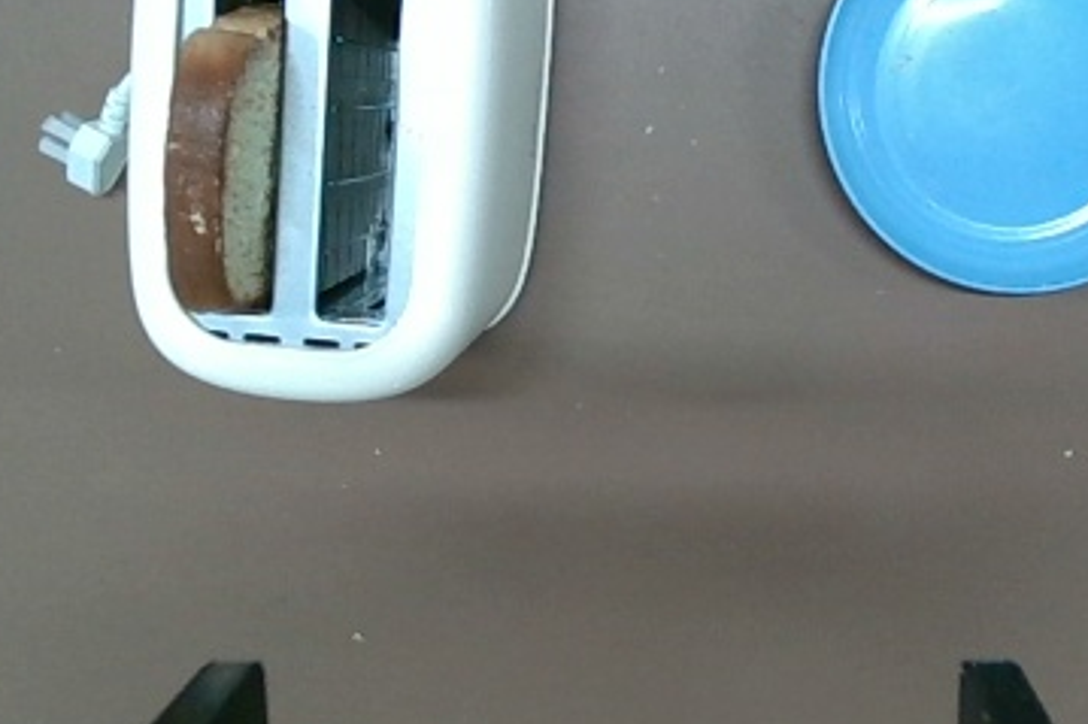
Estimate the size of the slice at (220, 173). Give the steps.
True size ≈ 10.2 cm
Edges: (213, 311), (229, 12)
Size in pixels = √((229 - 213)² + (311 - 12)²) = 299 px
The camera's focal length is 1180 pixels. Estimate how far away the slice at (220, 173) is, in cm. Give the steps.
Depth = focal length × true size / size in pixels = 1180 × 10.2 / 299 = 40.3 cm
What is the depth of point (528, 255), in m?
0.571
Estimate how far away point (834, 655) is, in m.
0.611
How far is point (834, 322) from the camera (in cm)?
59.0
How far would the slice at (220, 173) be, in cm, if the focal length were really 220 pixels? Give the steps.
Depth = focal length × true size / size in pixels = 220 × 10.2 / 299 = 7.5 cm
